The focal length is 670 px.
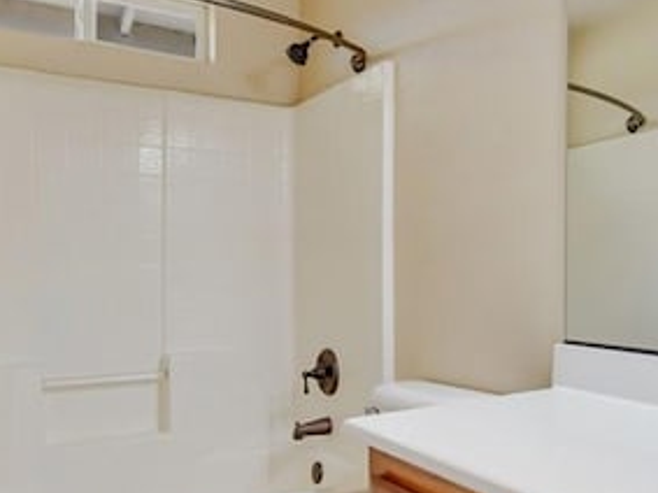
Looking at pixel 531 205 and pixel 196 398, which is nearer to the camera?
pixel 531 205

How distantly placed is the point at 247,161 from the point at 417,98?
1.01 metres

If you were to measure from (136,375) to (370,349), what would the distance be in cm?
96

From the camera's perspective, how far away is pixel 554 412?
121 cm

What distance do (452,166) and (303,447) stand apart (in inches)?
52.9

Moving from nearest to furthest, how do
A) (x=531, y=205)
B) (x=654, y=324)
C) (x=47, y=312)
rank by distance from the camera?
(x=654, y=324)
(x=531, y=205)
(x=47, y=312)

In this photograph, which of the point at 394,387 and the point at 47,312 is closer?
the point at 394,387

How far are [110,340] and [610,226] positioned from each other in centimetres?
191

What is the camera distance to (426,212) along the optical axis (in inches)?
78.1

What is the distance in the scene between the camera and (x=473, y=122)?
1.79m

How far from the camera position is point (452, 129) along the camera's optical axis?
1873 millimetres

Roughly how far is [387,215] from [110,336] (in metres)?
1.15

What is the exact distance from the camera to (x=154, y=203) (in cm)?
273

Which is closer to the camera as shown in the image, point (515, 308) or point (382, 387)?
point (515, 308)

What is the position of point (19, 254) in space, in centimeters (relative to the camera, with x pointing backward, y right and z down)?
(-255, -100, 3)

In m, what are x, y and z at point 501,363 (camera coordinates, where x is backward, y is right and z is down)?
(-1.66, 0.44, 0.30)

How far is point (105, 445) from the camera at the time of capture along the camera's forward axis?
8.53 feet

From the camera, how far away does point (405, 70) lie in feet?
6.93

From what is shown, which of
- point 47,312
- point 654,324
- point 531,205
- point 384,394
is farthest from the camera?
point 47,312

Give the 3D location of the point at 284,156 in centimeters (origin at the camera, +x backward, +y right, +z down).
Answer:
(-293, -16, -37)

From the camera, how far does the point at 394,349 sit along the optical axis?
212cm

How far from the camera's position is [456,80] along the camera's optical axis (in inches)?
73.1

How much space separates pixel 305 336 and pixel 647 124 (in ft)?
5.67
